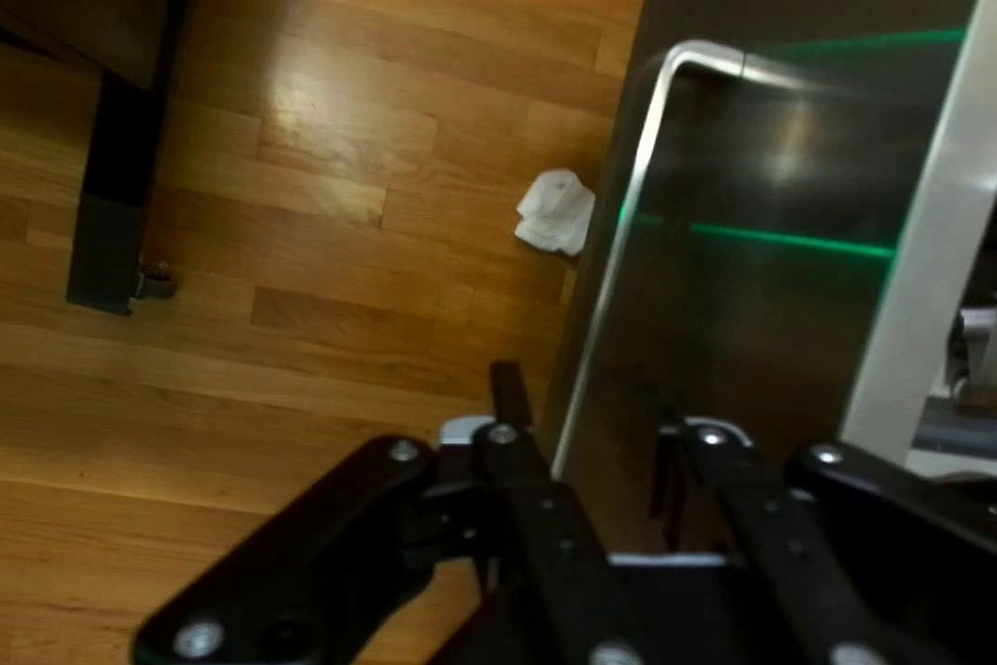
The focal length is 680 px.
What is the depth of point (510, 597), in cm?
8.8
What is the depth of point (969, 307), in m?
0.300
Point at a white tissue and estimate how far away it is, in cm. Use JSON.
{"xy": [554, 209], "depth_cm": 100.0}
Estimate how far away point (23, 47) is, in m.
0.865
